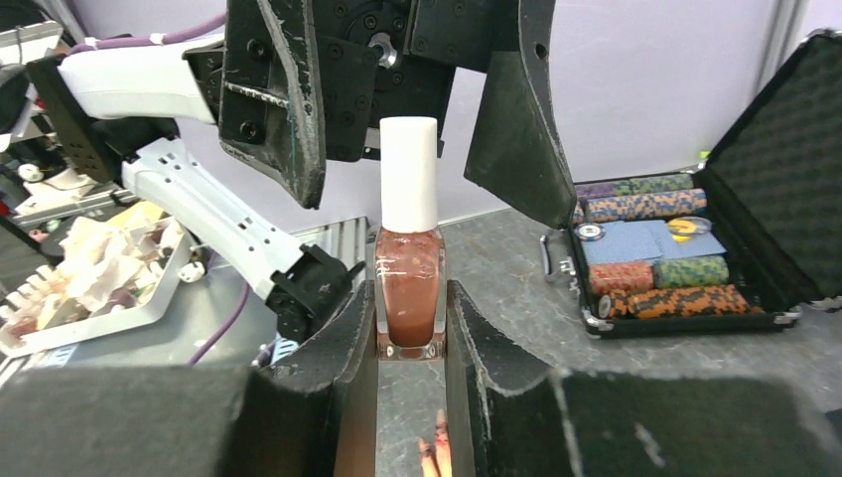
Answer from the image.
**Question:** so where's the brownish polish bottle relative to the camera? x, y, z please, in centimetres, axes x forward, y right, z up.
**Answer:** (11.7, -0.2, -1.0)

